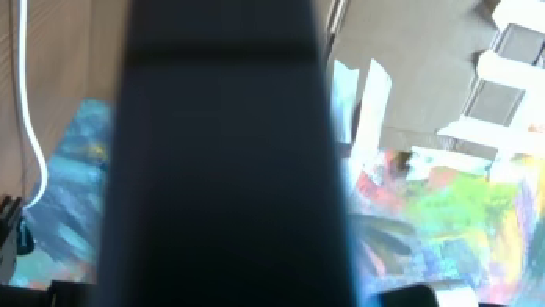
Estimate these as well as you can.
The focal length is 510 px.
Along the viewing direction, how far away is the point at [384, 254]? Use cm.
128.2 centimeters.
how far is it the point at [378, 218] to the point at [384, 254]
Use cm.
11.4 centimeters.
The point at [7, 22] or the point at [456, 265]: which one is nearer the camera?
The point at [7, 22].
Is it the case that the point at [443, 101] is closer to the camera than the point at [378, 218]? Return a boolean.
True
